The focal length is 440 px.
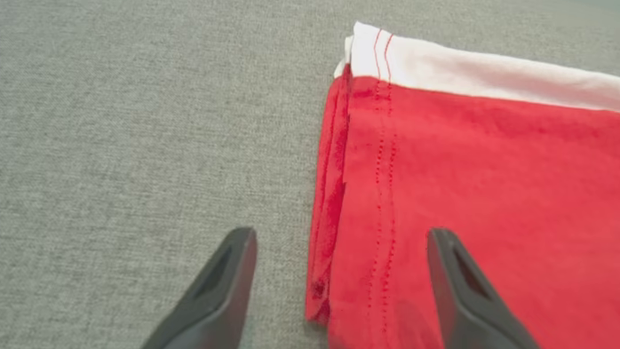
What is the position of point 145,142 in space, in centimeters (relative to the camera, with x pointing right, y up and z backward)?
(-6.2, 1.2, -16.9)

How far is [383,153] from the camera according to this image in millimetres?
170

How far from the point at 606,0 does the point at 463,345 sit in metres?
0.755

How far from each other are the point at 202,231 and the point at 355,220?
51 millimetres

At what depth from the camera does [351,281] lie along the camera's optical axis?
129 mm

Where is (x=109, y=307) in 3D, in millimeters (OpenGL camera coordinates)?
(-58, -39, -124)

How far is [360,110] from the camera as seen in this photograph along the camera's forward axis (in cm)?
17.9

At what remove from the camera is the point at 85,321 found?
12.1cm

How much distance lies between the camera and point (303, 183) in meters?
0.162

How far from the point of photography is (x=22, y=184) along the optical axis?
15.1cm

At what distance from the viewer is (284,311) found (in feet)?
0.419

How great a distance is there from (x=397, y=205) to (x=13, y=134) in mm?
145

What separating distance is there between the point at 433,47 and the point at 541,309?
12.9 centimetres

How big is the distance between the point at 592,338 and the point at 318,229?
0.091 metres

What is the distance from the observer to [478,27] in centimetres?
26.5

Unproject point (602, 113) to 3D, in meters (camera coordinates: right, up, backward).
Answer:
(0.134, 0.028, -0.194)

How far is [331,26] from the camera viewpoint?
24.5 cm

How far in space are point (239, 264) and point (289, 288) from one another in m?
0.049

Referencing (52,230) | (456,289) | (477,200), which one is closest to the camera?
(456,289)

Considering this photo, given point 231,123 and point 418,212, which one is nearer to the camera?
point 418,212

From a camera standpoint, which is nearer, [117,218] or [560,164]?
[117,218]

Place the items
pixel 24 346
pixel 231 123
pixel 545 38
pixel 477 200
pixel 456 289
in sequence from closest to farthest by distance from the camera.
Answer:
1. pixel 456 289
2. pixel 24 346
3. pixel 477 200
4. pixel 231 123
5. pixel 545 38

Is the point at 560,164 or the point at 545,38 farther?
the point at 545,38
